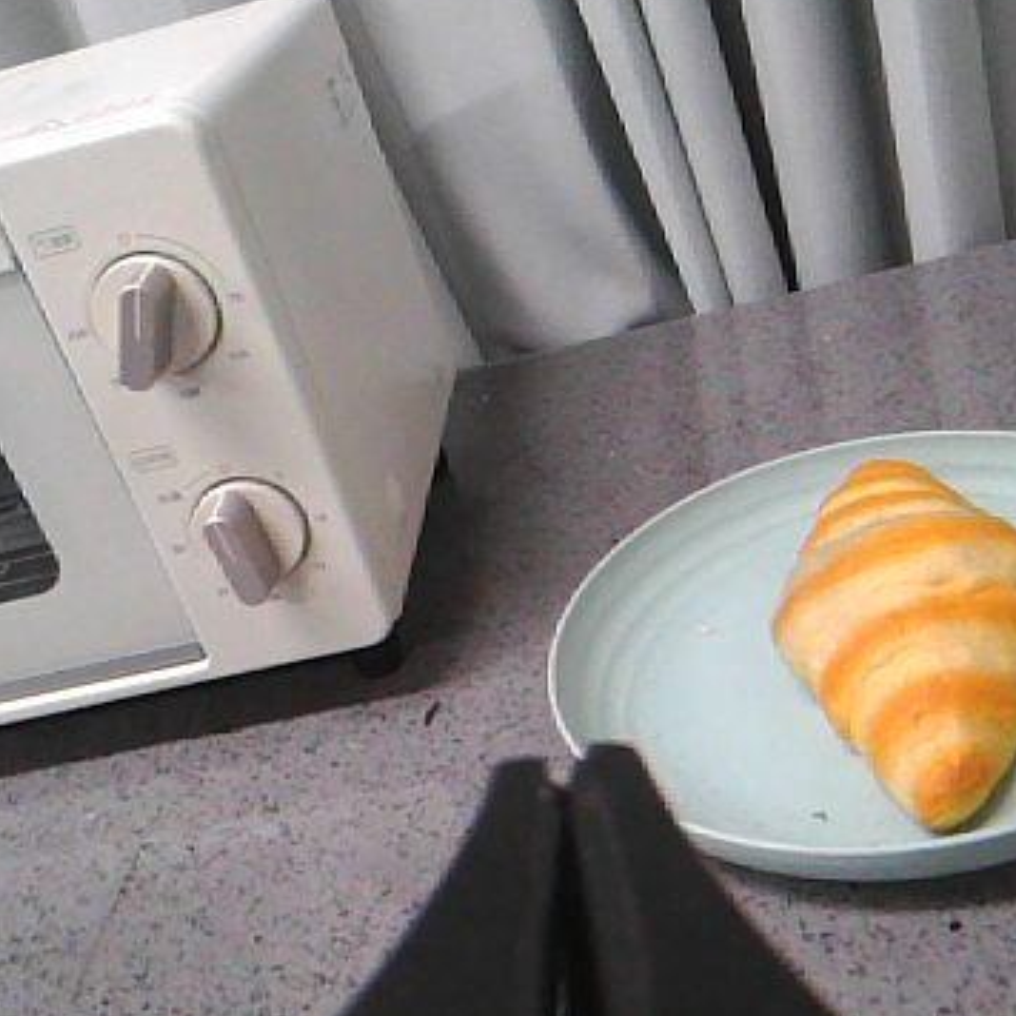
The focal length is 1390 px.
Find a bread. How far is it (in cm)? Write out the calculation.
Position in the image: (923, 620)
Opposite edges: (851, 739), (990, 513)
Size in pixels = sqrt((990 - 851)**2 + (739 - 513)**2) = 265 px
Physical size ~ 7.2 cm
Depth = focal length * physical size / size in pixels = 1390 * 7.2 / 265 = 37.8 cm
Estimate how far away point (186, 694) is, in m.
0.504
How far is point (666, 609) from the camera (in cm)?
45.4
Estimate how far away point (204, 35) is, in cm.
50.0
